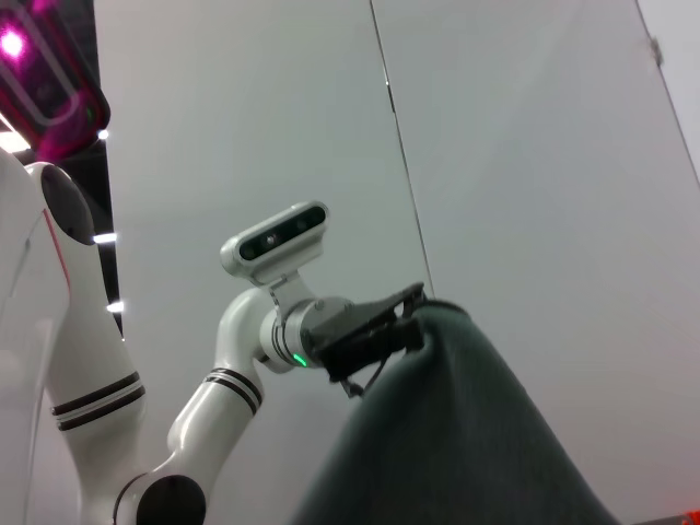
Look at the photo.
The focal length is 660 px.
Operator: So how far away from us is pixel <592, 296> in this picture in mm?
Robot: It's roughly 859 mm from the lens.
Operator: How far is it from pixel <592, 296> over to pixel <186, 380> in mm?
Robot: It's about 523 mm.
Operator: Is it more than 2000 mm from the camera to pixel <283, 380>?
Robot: No
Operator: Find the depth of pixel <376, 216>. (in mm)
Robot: I'd say 883 mm.
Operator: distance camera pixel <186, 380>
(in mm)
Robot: Somewhere near 809 mm.
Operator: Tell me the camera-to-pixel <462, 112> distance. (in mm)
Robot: I'd say 932 mm.
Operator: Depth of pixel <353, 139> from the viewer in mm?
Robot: 915 mm.
